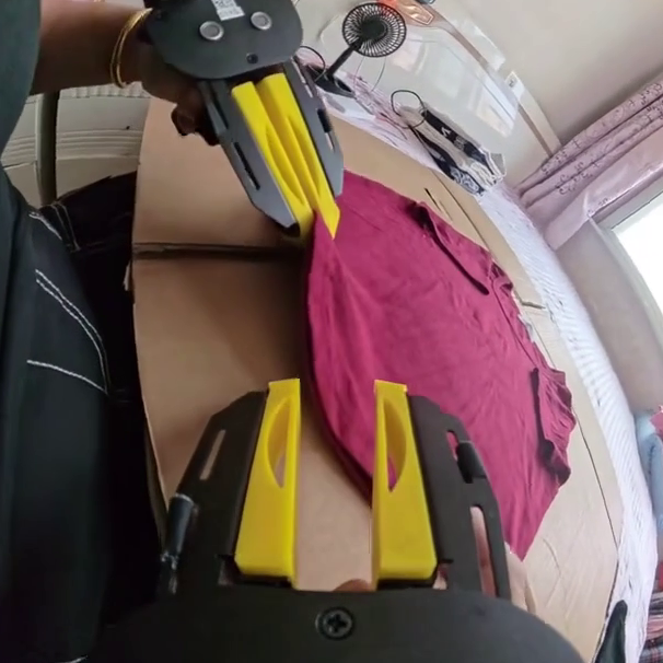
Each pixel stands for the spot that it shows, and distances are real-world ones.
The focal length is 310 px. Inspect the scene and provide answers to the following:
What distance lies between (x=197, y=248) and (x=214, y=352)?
0.145 metres

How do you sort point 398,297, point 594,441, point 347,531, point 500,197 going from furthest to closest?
point 500,197, point 594,441, point 398,297, point 347,531

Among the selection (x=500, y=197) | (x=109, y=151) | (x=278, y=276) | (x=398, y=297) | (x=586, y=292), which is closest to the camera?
(x=278, y=276)

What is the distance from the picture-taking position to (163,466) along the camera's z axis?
0.208m

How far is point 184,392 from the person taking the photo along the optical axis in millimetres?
251

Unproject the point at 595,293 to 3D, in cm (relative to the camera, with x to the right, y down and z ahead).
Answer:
(276.8, -52.7, 254.0)

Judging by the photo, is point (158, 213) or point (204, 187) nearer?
point (158, 213)

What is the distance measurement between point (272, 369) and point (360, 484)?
0.148 m

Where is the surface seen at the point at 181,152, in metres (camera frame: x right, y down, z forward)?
(-0.246, -0.307, 0.438)

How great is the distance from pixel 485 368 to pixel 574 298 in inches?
104.03

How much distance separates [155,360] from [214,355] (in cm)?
5.8

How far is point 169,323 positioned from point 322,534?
0.818 ft

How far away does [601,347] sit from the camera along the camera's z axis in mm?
2128

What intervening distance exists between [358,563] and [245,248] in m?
0.382

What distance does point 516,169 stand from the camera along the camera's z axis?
2762mm

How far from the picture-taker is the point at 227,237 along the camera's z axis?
1.247 feet

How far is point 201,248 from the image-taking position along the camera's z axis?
0.354 m

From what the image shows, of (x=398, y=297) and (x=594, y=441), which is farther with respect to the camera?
(x=594, y=441)

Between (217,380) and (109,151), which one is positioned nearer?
(217,380)

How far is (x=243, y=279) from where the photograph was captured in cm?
35.8

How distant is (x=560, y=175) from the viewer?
8.437 feet

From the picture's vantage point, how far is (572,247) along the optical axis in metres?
2.701

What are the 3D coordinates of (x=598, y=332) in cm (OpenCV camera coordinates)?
(277.2, -12.4, 248.1)
